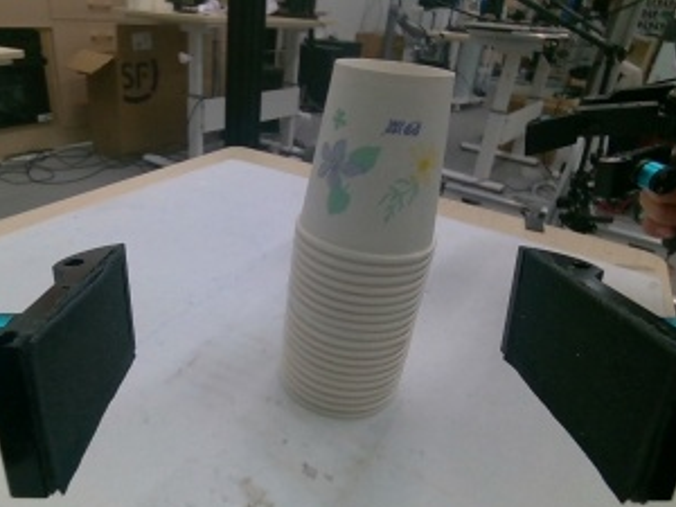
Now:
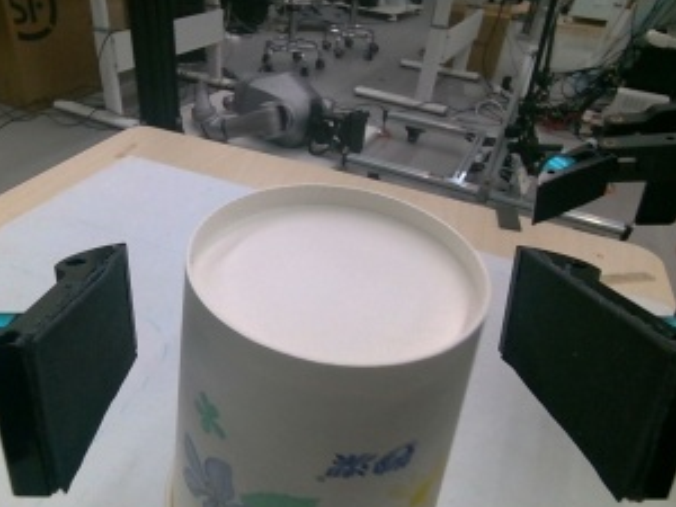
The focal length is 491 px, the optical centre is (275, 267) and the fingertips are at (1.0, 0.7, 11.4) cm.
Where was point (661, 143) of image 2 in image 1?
[612, 107]
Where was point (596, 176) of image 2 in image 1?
[571, 128]
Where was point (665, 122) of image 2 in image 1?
[619, 98]
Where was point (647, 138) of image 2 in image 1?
[605, 106]
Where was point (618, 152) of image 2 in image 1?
[585, 113]
